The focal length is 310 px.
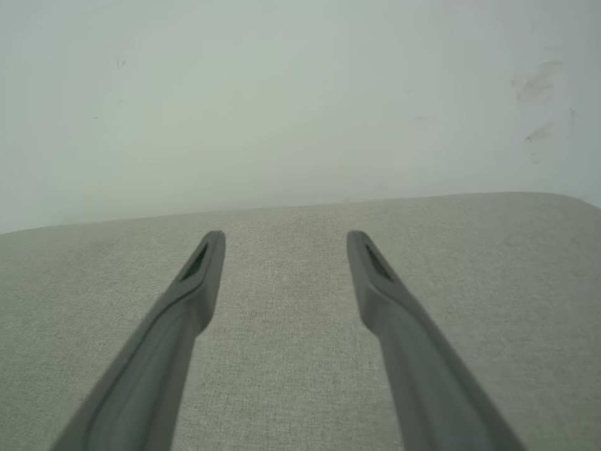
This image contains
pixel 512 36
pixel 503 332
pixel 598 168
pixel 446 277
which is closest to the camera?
pixel 503 332

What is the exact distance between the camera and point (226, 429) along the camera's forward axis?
0.679ft

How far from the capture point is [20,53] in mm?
552

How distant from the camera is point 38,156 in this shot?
0.669 m

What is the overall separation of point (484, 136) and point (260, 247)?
1.546ft

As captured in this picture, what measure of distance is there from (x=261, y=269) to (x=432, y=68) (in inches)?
17.65

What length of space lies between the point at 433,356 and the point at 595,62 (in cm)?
68.8

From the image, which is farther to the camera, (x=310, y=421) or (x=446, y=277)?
(x=446, y=277)

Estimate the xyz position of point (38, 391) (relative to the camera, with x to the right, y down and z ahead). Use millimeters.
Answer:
(-226, 144, 243)

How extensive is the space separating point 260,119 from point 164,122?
20.0cm

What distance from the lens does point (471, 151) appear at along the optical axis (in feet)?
1.928

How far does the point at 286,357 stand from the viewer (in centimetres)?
24.7

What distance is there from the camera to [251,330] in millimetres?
272

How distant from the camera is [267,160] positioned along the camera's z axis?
0.629 m

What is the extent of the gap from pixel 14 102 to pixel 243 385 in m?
0.790

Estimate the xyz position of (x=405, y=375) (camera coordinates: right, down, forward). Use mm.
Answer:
(22, 32, 67)

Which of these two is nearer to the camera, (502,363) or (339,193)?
(502,363)

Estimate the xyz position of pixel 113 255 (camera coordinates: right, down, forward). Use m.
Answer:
(-0.263, 0.042, 0.412)

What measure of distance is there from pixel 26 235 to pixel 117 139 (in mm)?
260

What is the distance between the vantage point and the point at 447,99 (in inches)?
21.49

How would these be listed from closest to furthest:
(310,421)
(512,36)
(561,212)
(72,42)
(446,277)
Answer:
(310,421), (446,277), (561,212), (512,36), (72,42)

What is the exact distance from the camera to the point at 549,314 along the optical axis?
0.261 m
